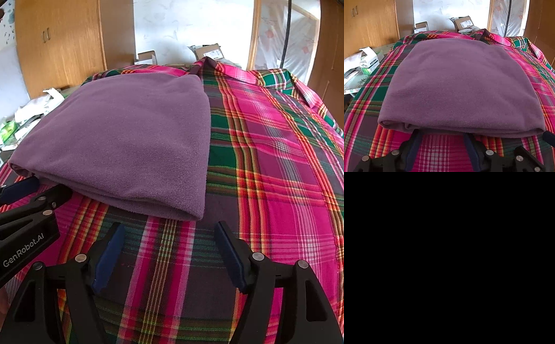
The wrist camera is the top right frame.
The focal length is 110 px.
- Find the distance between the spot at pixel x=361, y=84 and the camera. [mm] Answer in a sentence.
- The distance from the camera to the spot at pixel x=361, y=84 is 363 mm.
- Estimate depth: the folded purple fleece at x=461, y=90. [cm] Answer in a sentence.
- From the lens, the folded purple fleece at x=461, y=90 is about 10.5 cm away.
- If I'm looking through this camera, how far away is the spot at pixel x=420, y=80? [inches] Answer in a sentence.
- The camera is separated from the spot at pixel x=420, y=80 by 4.2 in.
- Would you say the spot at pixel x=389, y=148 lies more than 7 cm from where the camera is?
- yes
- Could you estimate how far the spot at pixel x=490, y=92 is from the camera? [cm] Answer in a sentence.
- From the lens, the spot at pixel x=490, y=92 is about 10.8 cm away.
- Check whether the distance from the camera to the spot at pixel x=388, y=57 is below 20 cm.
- no
